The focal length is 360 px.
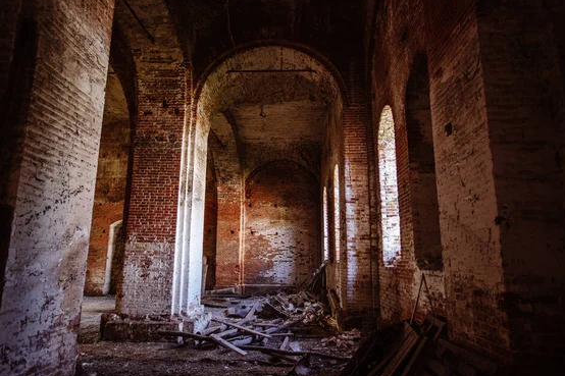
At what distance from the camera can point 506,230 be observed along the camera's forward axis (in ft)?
9.82

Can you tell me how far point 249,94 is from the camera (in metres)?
10.1

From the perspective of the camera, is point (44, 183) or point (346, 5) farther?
point (346, 5)

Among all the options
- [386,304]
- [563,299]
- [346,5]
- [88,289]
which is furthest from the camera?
[88,289]

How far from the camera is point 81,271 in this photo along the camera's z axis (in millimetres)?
3455

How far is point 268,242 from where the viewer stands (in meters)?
16.2

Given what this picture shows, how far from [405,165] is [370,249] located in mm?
2358

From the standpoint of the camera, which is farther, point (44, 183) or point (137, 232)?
point (137, 232)

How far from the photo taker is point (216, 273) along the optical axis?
15305 millimetres

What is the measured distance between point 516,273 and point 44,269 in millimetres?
3870

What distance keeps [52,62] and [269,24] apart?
6.05 m

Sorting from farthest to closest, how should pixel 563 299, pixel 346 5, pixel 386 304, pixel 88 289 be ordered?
pixel 88 289 → pixel 346 5 → pixel 386 304 → pixel 563 299

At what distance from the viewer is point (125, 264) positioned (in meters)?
7.05

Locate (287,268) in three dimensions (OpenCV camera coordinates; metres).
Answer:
(0.20, 3.58, 15.97)

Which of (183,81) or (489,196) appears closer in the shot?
(489,196)

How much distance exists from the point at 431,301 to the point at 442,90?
258cm

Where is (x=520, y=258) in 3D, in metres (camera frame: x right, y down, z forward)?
(1.91, 0.57, 2.94)

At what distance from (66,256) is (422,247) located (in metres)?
4.47

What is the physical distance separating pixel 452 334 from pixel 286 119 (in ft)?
34.6

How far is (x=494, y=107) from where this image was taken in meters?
3.20

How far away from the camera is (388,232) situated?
7.03m

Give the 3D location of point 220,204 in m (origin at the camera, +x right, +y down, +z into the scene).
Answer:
(-2.69, 0.71, 15.62)

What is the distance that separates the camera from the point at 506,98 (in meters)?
3.21
